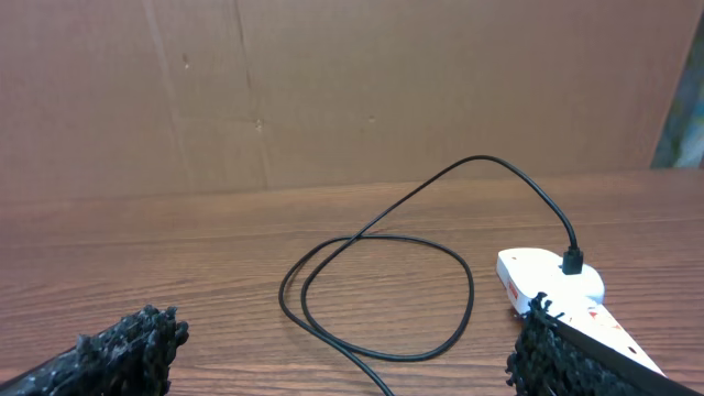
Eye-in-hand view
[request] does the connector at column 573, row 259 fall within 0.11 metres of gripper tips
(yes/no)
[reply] no
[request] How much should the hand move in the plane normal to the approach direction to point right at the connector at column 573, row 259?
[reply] right by 0.183 metres, then down by 0.096 metres
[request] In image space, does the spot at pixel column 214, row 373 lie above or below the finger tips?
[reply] below
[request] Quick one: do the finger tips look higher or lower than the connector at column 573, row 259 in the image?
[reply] lower
